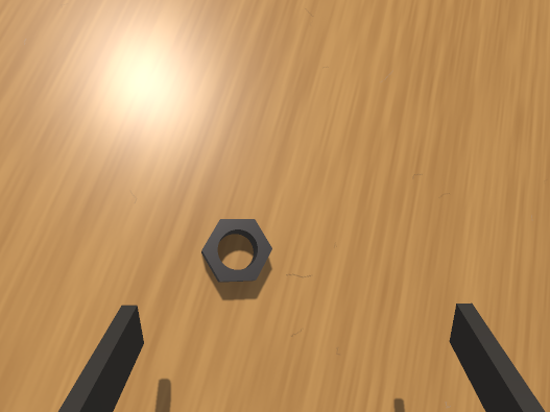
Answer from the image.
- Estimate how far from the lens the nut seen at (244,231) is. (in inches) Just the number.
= 5.0
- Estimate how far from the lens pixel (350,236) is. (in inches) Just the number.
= 5.7
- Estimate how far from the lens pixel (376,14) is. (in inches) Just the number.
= 6.6
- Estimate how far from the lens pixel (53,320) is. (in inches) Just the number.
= 4.8
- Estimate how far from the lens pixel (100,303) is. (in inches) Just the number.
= 4.9
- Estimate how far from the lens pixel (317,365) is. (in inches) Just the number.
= 5.2
